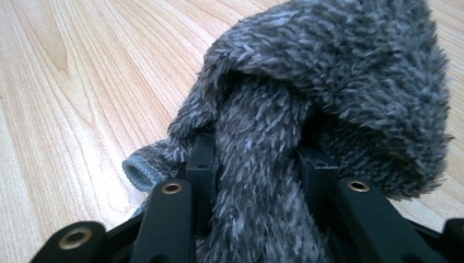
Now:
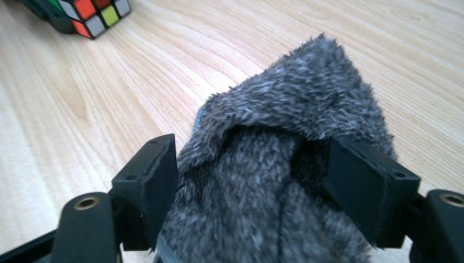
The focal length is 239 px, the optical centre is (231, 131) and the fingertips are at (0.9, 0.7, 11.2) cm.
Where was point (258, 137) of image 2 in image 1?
[261, 86]
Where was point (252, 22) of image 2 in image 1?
out of view
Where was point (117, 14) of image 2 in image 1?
out of view
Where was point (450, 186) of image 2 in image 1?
out of view
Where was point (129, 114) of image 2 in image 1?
[116, 67]
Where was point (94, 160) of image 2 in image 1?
[71, 117]
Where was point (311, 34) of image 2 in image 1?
out of view
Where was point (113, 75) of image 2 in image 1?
[101, 23]
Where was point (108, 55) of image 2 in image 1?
[98, 2]
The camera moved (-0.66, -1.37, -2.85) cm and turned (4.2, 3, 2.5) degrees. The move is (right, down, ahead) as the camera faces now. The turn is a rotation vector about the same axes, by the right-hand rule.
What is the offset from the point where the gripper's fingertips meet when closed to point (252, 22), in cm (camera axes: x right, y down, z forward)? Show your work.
Match in image 1: out of view, so can't triangulate
Estimated depth ≈ 23.7 cm
Right of the camera = (x − centre x) × depth / focal length = (252 − 231) × 23.7 / 239 = 2.1 cm
Down from the camera = (y − centre y) × depth / focal length = (22 − 131) × 23.7 / 239 = -10.8 cm
From the fingertips = (right, down, depth) − fingertips = (2.1, -10.8, 23.7) − (0.9, 0.7, 11.2) = (1.2, -11.5, 12.5) cm
Between the fingers? no
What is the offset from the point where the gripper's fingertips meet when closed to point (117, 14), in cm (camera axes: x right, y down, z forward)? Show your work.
Match in image 1: out of view, so can't triangulate
Estimated depth ≈ 23.8 cm
Right of the camera ≈ -11.5 cm
Down from the camera ≈ -11.7 cm
From the fingertips = (right, down, depth) − fingertips = (-11.5, -11.7, 23.8) − (0.9, 0.7, 11.2) = (-12.4, -12.4, 12.6) cm
Between the fingers? no
